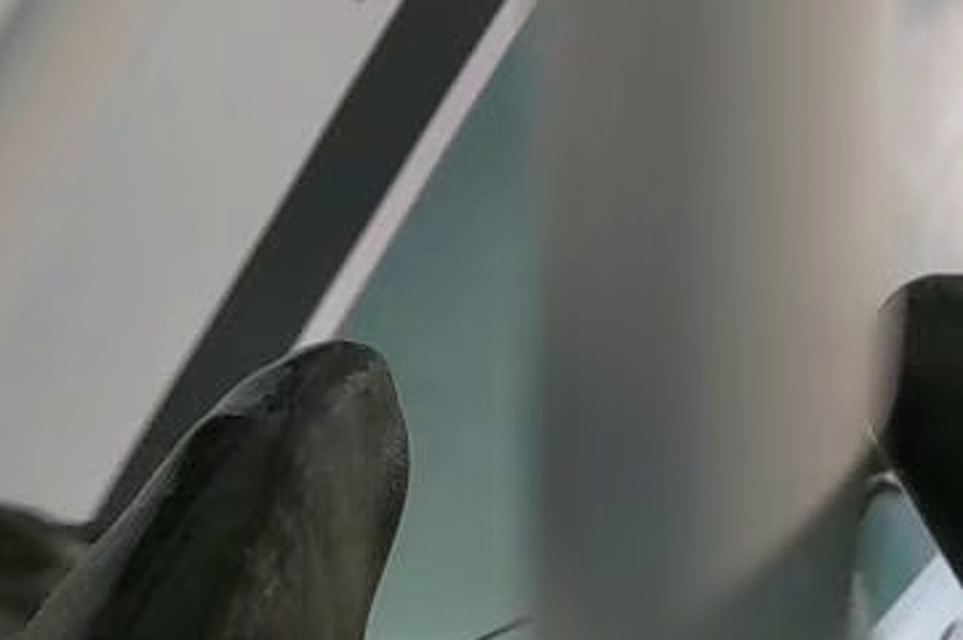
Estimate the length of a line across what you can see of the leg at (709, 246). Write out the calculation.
True span: about 2.9 cm
Endpoints: (546, 239), (892, 255)
Apparent span = sqrt((892 - 546)^2 + (255 - 239)^2) = 346 px
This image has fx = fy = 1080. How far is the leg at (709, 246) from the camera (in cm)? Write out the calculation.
Distance from the camera = focal length * true span / apparent span = 1080 * 2.9 / 346 = 9.1 cm
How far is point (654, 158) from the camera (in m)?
0.084
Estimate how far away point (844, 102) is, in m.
0.084
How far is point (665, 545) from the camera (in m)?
0.086
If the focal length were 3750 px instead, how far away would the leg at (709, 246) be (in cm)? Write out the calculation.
Distance from the camera = focal length * true span / apparent span = 3750 * 2.9 / 346 = 31.4 cm
